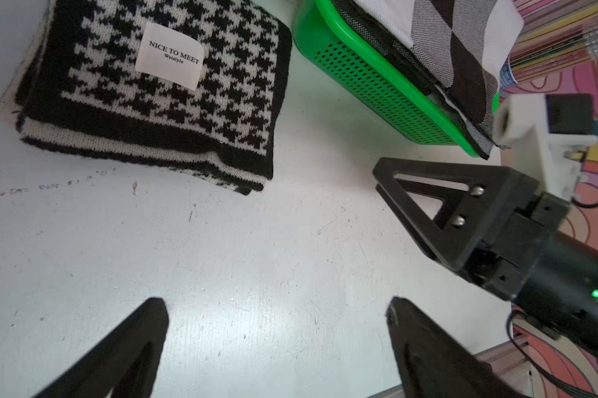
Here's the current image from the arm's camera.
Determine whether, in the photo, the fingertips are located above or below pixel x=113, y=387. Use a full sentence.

In the photo, the fingertips are above pixel x=113, y=387.

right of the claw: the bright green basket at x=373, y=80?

yes

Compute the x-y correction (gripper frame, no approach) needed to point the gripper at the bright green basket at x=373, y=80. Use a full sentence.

The in-plane displacement from the gripper axis to the bright green basket at x=373, y=80 amounts to 126 millimetres right and 42 millimetres up.

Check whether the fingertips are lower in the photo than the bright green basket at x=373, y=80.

Yes.

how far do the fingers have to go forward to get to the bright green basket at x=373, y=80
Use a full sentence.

To be level with the bright green basket at x=373, y=80, the gripper must still advance 272 millimetres.

